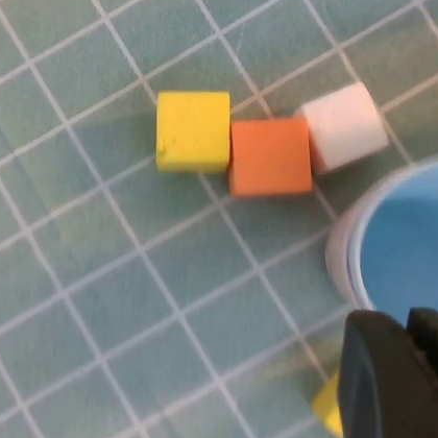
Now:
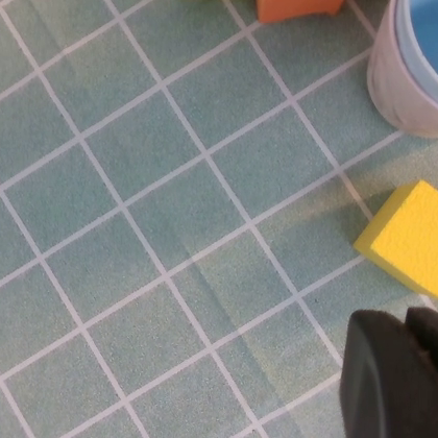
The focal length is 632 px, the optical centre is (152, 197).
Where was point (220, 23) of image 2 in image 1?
[196, 194]
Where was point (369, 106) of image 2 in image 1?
[325, 278]
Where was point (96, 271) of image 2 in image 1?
[75, 423]
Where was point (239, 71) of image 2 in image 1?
[211, 239]
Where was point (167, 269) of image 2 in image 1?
[140, 420]
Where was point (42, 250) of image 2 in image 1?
[24, 398]
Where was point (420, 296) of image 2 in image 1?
out of view
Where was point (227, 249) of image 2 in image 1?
[196, 406]
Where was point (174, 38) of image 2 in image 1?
[153, 204]
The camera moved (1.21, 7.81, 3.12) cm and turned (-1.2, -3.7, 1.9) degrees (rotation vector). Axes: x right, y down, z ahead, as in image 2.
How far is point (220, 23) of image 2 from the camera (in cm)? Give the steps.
In image 1: (196, 194)
Lens distortion: small
With the camera's turn undone = (196, 194) rotated by (1.2, 3.7, -1.9) degrees = (237, 179)
Parallax in y = 179 − 23 = 156 px
Pixels from centre = 179 − 197 = -18 px
Depth = (focal length × move down − pixels from centre × move ahead) / parallax = (632 × 7.81 − (-18) × 3.12) / 156 = (4935.92 − (-56.16)) / 156 = 4992.08 / 156 = 32.0 cm
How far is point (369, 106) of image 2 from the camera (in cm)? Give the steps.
In image 1: (325, 278)
Lens distortion: small
With the camera's turn undone = (325, 278) rotated by (1.2, 3.7, -1.9) degrees = (372, 260)
Parallax in y = 260 − 106 = 154 px
Pixels from centre = 260 − 197 = 63 px
Depth = (focal length × move down − pixels from centre × move ahead) / parallax = (632 × 7.81 − 63 × 3.12) / 154 = (4935.92 − 196.56) / 154 = 4739.36 / 154 = 30.8 cm
